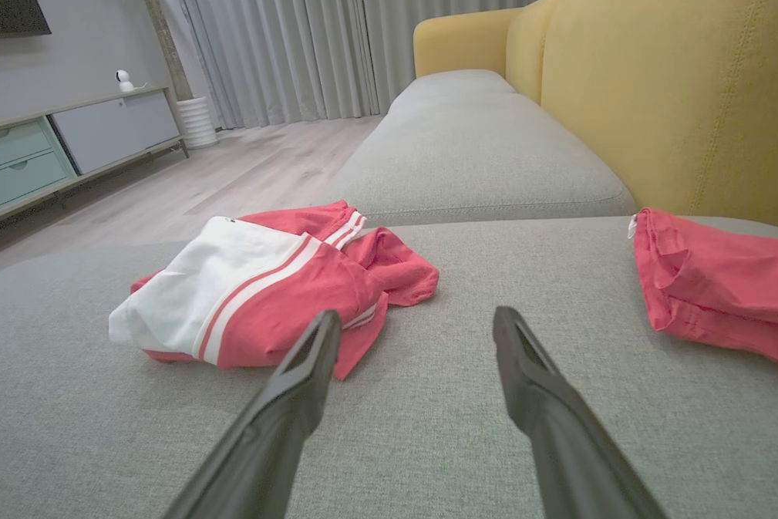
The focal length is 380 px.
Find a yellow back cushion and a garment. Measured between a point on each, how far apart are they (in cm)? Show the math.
Yellow back cushion: at (724, 84), depth ~ 45.4 cm
Garment: at (278, 265), depth ~ 25.3 cm
Gap across the image ~ 53.4 cm
Depth gap = 45.4 - 25.3 = 20.1 cm
Distance = sqrt(gap across the image**2 + depth gap**2) = sqrt(53.4**2 + 20.1**2) = 57.1 cm
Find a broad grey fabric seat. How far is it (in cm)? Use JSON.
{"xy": [69, 429], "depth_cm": 23.8}
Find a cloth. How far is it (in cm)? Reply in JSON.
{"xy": [759, 294], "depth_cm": 22.5}
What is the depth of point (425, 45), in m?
2.505
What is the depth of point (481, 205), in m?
0.592
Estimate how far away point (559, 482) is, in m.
0.065
